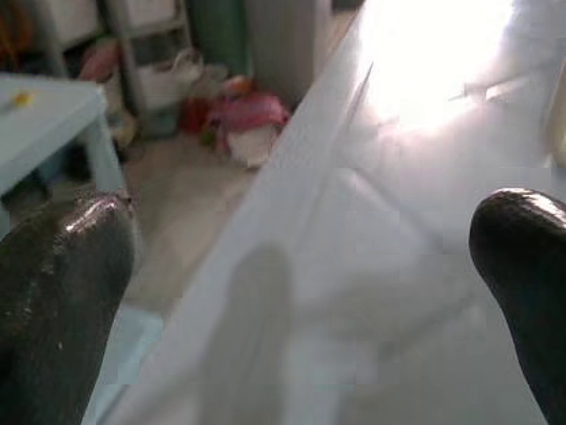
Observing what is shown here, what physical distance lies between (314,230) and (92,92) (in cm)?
92.5

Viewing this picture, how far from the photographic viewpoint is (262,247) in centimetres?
22.0

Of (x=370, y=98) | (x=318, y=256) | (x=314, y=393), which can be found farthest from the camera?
(x=370, y=98)

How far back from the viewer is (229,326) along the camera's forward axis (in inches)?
7.31

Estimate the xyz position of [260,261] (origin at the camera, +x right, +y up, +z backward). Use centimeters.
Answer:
(-0.9, -1.9, -21.2)

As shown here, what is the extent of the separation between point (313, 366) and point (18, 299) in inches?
4.69

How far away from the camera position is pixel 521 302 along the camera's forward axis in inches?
3.50

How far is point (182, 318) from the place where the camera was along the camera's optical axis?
19.0cm

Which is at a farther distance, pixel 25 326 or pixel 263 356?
pixel 263 356

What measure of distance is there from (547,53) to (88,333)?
39.6 centimetres

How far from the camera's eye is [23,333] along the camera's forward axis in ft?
0.203

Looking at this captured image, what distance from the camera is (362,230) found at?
224mm

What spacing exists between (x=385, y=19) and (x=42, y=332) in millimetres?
463

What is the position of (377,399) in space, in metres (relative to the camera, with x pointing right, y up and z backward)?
(0.027, -0.053, -0.159)

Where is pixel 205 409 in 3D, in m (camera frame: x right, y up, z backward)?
(-0.022, -0.056, -0.160)

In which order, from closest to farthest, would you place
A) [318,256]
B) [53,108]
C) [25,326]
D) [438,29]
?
1. [25,326]
2. [318,256]
3. [438,29]
4. [53,108]

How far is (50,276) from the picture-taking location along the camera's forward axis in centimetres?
7.0

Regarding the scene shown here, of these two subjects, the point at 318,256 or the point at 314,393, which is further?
the point at 318,256

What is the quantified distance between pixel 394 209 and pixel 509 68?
0.194 metres

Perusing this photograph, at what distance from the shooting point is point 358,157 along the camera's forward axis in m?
0.273

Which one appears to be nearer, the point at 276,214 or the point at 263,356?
the point at 263,356

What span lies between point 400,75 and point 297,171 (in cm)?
14.0

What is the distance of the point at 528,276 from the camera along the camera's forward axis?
8.6 cm
